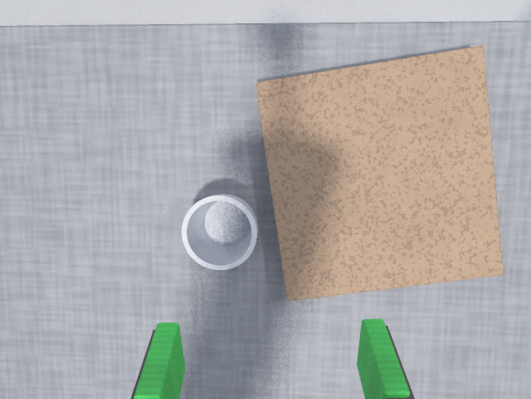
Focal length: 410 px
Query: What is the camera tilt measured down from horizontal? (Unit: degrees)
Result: about 83 degrees
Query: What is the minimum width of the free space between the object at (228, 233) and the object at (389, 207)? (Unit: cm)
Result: about 1.6 cm
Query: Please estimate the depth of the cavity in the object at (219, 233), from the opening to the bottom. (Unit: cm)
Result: about 5.1 cm
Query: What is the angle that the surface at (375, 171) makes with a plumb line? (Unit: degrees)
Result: about 90 degrees
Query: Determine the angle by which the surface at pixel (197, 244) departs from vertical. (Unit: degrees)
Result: about 4 degrees
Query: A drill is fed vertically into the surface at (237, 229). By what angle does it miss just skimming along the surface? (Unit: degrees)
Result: about 90 degrees
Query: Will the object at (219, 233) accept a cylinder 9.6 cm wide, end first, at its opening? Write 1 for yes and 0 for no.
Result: 0
